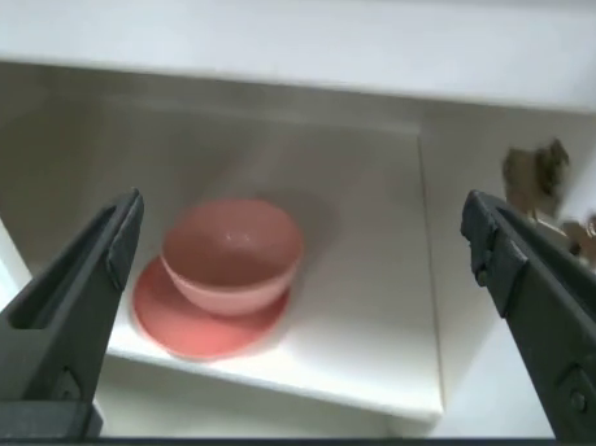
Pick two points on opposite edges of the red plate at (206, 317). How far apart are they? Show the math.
Physical span ≈ 14.0 cm
Opposite edges: (133, 297), (267, 334)
Span in pixels = √((267 - 133)² + (334 - 297)²) = 139 px
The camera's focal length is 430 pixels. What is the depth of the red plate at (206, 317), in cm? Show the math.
Distance from the camera = focal length · physical span / span in pixels = 430 · 14.0 / 139 = 43.3 cm
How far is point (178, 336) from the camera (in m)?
0.400
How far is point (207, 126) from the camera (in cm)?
67.4
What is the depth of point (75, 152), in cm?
65.1
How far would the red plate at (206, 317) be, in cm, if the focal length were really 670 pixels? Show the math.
Distance from the camera = focal length · physical span / span in pixels = 670 · 14.0 / 139 = 67.5 cm
